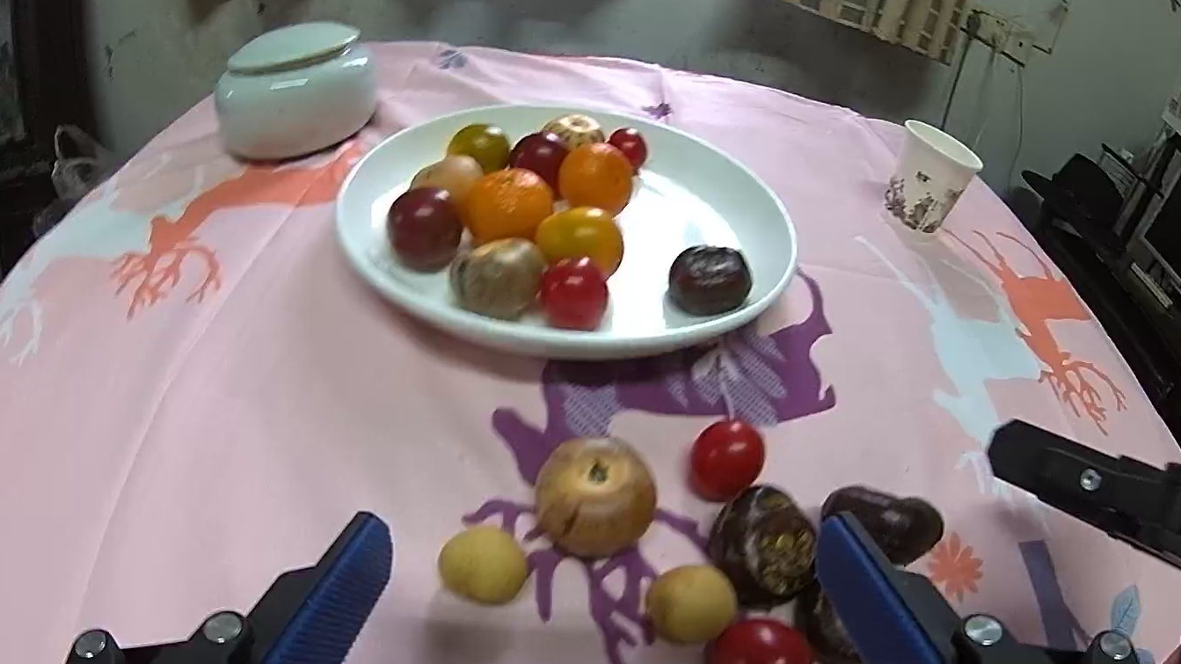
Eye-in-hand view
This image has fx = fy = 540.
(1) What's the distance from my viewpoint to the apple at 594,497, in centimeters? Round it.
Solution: about 16 centimeters
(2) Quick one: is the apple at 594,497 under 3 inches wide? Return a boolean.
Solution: true
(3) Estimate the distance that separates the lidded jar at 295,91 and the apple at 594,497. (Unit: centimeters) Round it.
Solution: about 35 centimeters
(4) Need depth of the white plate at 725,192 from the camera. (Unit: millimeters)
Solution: about 339 millimeters
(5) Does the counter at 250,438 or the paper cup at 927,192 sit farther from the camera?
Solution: the paper cup
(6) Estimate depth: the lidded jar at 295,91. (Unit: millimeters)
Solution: about 302 millimeters
